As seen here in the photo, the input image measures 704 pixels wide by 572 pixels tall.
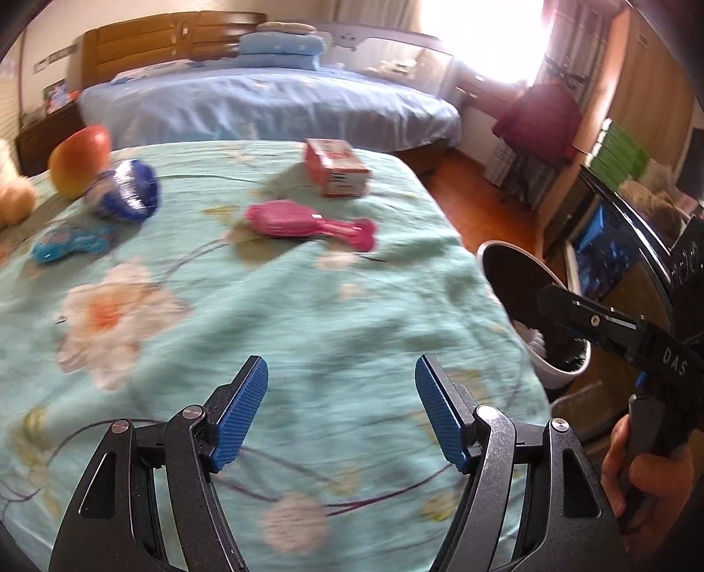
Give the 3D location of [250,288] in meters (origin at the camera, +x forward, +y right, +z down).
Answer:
(0.165, -0.056, -0.001)

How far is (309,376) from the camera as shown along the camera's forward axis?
0.451ft

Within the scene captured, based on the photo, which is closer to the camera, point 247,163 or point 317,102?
point 247,163

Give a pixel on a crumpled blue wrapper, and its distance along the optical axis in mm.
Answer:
(128, 189), 159 mm

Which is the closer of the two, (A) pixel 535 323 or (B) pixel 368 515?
(B) pixel 368 515

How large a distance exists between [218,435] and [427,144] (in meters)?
1.46

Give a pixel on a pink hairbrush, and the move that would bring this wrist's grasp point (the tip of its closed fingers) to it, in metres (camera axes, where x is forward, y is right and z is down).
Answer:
(308, 225), offset (0.074, -0.023, -0.084)

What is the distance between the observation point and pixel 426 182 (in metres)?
1.53

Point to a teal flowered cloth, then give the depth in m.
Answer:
(308, 330), 0.156 m

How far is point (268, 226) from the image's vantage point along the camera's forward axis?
19.6 cm

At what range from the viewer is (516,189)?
6.118 ft

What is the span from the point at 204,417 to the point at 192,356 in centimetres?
6.9

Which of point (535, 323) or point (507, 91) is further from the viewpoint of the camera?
point (507, 91)

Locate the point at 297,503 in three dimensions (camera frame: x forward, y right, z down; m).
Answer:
(0.093, -0.018, 0.096)

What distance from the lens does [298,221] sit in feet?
0.66

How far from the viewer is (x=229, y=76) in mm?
433

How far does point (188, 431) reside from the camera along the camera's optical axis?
0.06 meters

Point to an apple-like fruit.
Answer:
(79, 159)

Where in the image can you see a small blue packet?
(66, 247)

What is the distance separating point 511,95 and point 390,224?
8.155ft

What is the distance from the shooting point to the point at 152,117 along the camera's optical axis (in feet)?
1.02

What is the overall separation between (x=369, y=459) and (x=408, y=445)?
2.3 cm
